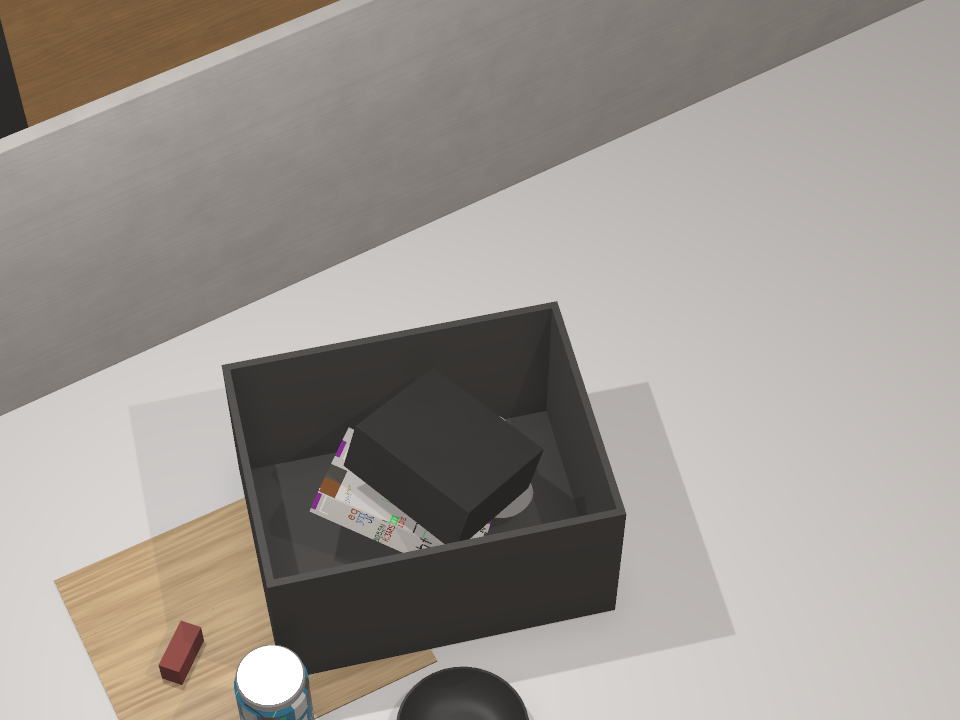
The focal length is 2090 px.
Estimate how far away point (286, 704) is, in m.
2.25
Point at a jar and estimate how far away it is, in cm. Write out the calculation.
Location: (273, 685)
Edges: (234, 682), (308, 682)
Span in the image = 308 − 234 = 74 px
Actual span ≈ 8.0 cm
Distance = focal length × actual span ÷ span in the image = 2090 × 8.0 ÷ 74 = 225.9 cm
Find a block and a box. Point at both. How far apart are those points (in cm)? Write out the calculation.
Block: at (181, 652), depth ≈ 240.6 cm
Box: at (442, 457), depth ≈ 235.5 cm
Gap in the image plane ≈ 37.7 cm
Depth gap = 240.6 − 235.5 = 5.1 cm
Straight-line distance = √(gap in the image plane² + depth gap²) = √(37.7² + 5.1²) = 38.0 cm
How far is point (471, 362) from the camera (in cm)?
251.1
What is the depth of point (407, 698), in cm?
237.9
